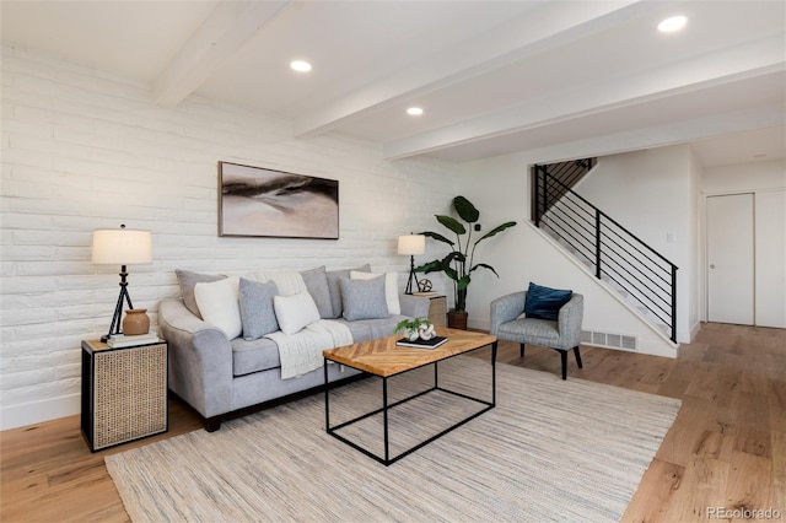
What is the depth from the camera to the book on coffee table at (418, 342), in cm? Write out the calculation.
Edge pixels: (396, 344), (447, 340)
Actual span across the view: about 34.9 cm
Span in the image = sqrt((447 - 396)^2 + (344 - 340)^2) = 51 px
Focal length: about 390 px
Depth = focal length * actual span / span in the image = 390 * 34.9 / 51 = 266.9 cm
